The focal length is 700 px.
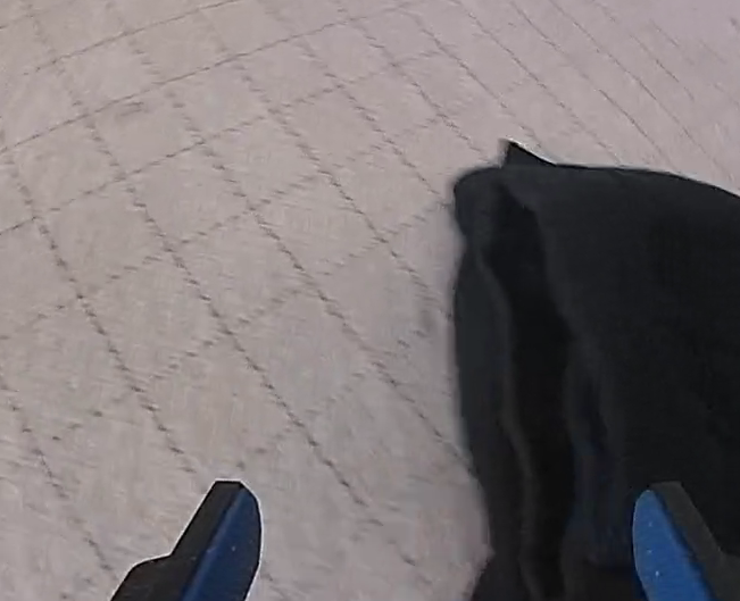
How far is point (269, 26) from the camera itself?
0.306 meters

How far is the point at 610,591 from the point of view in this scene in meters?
0.155

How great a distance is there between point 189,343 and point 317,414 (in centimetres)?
4.4

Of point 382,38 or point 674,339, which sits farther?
point 382,38

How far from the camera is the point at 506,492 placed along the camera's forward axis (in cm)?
18.8

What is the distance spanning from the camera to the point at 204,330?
0.694 ft

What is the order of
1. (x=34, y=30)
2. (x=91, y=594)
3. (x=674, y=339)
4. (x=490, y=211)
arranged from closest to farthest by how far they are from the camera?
1. (x=91, y=594)
2. (x=674, y=339)
3. (x=490, y=211)
4. (x=34, y=30)

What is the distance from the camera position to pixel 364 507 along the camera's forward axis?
192mm

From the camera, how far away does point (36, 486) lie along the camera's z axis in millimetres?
170

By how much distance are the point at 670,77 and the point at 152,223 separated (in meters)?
0.312

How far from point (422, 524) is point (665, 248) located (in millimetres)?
116

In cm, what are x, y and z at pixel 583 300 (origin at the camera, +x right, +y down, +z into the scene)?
(6.1, 0.0, 19.5)

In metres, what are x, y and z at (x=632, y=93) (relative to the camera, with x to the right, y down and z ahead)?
(0.142, -0.115, 0.353)

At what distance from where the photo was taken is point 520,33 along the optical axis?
359mm

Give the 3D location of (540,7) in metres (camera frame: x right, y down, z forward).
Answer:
(0.098, -0.176, 0.383)

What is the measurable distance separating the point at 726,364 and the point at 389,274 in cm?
11.6

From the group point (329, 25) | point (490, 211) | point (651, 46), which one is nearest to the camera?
point (490, 211)

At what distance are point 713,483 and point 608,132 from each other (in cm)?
20.5

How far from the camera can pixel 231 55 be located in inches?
11.35

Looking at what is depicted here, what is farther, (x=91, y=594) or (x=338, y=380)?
(x=338, y=380)

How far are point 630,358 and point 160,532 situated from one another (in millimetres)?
137

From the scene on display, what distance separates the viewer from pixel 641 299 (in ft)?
0.649

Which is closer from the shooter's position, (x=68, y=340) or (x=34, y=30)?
(x=68, y=340)
